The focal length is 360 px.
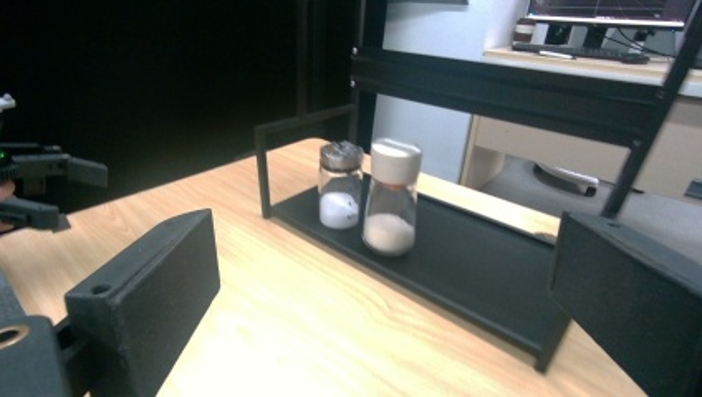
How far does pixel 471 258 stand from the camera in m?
0.45

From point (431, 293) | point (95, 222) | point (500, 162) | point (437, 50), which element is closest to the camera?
point (431, 293)

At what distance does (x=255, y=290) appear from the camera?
38.6cm

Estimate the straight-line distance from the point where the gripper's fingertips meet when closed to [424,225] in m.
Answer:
0.41

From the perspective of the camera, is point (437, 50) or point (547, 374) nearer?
point (547, 374)

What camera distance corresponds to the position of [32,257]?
422mm

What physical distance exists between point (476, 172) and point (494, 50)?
26.12 inches

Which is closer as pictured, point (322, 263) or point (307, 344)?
point (307, 344)

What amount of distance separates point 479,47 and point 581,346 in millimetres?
1510

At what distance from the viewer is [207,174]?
0.66 m

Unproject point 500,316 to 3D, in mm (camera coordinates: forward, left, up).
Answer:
(359, -150, -118)

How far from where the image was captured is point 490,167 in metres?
2.19

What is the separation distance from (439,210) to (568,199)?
1.86 meters

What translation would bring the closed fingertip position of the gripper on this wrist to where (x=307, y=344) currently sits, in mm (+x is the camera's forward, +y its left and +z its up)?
(210, 48, -125)

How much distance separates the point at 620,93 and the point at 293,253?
391 mm

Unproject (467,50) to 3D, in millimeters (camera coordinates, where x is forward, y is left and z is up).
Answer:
(1599, -522, 661)

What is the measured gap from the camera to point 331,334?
334mm

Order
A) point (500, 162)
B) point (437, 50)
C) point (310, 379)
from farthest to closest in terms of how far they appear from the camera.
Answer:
point (500, 162) > point (437, 50) > point (310, 379)

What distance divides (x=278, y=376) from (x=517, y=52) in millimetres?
1700

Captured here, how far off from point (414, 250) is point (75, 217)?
47.1 cm

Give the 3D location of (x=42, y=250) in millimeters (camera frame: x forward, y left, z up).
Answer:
(433, 374, -63)

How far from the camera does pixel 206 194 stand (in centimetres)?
58.3

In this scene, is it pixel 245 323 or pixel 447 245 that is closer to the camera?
pixel 245 323

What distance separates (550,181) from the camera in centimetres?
228.9

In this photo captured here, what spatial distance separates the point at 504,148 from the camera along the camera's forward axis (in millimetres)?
1710

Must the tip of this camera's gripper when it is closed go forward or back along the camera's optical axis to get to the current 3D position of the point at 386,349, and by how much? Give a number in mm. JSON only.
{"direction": "forward", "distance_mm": 208}

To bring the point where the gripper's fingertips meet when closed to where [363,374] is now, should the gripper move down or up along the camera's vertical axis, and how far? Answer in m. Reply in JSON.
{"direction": "down", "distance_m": 0.139}
